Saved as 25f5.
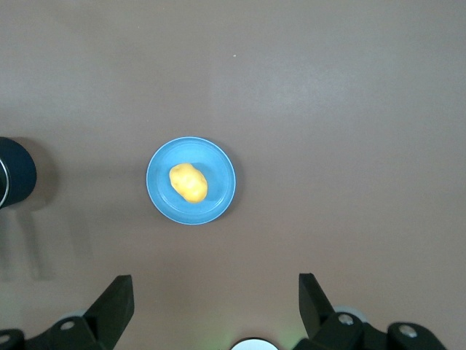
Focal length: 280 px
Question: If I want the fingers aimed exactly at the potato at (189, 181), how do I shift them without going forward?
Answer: Left: 3 inches and up: 0 inches

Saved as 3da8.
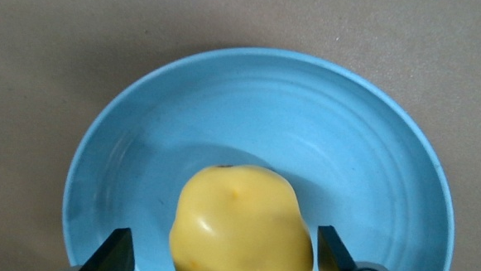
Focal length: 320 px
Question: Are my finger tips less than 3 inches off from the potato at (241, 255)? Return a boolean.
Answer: True

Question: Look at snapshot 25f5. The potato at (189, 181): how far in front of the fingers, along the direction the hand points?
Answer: 16 inches

